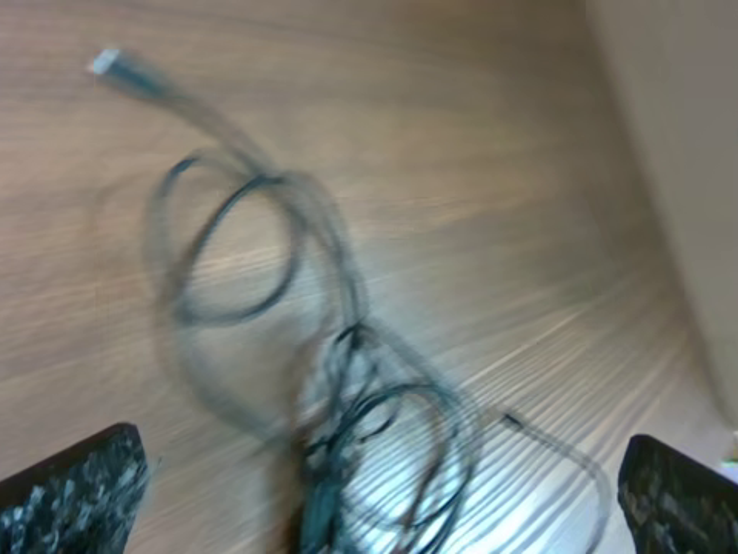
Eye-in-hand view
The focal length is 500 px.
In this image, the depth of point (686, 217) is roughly 26.3 inches.
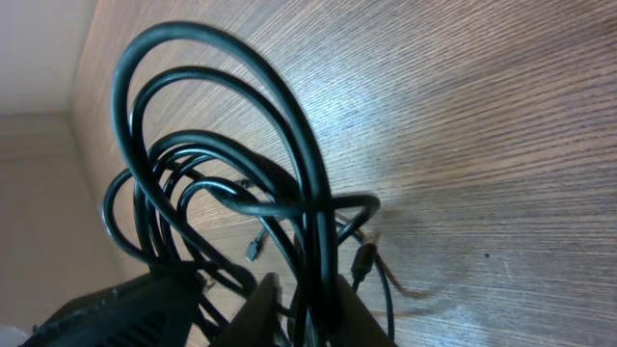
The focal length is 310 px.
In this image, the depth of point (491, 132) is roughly 6.0 inches.
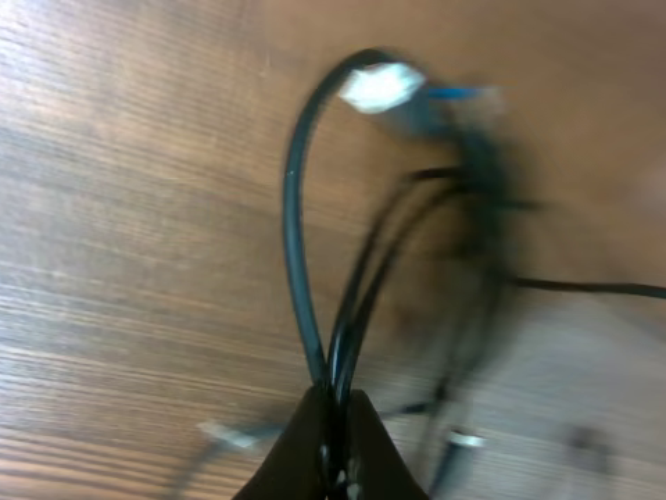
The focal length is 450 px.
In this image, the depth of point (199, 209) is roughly 6.9 inches.
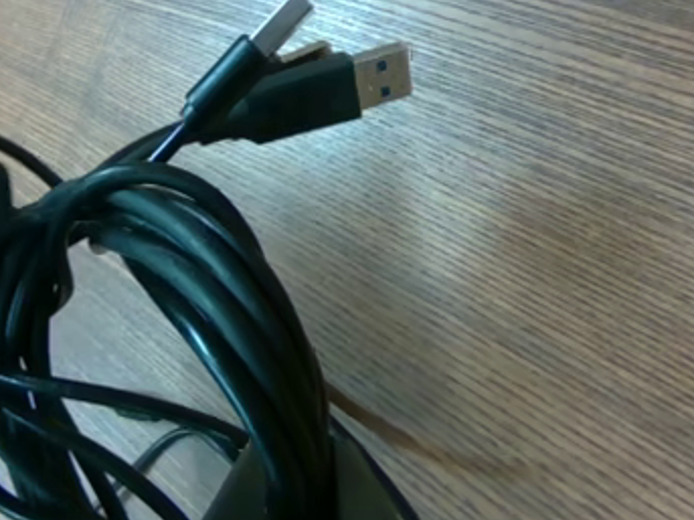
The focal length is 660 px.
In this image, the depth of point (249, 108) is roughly 5.3 inches.
